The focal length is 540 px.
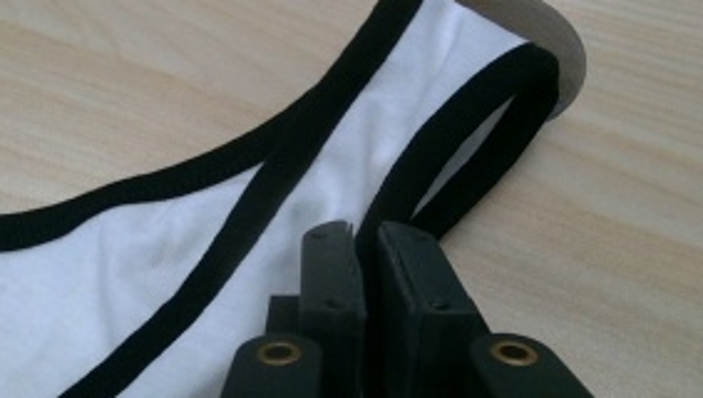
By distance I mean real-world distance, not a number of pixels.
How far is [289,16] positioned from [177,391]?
107 mm

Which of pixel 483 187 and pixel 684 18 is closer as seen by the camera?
pixel 483 187

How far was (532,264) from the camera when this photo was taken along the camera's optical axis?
0.120 metres

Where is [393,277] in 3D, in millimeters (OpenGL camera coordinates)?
(6, -12, -81)

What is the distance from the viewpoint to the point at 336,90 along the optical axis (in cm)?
13.4

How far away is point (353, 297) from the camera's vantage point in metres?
0.075

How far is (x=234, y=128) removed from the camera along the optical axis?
13.6cm

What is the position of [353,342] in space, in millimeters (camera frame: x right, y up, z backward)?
(0, -19, -71)

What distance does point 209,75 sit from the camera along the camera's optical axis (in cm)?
14.4

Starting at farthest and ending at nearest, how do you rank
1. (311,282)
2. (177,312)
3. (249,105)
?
1. (249,105)
2. (177,312)
3. (311,282)

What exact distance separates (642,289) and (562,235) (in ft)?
0.063

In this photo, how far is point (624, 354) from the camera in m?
0.111

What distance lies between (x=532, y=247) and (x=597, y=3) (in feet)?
0.254

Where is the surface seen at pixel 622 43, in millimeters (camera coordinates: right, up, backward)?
(71, 41, -149)

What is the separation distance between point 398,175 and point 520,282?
0.039 metres

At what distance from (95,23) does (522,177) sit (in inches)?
4.91

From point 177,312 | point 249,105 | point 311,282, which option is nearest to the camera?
point 311,282

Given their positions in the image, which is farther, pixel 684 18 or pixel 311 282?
pixel 684 18

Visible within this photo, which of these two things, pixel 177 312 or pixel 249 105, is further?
pixel 249 105

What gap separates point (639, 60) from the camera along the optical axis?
0.146 metres

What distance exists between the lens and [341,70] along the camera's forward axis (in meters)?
0.140

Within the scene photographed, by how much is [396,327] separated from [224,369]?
33mm

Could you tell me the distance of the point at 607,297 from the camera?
11.7 cm
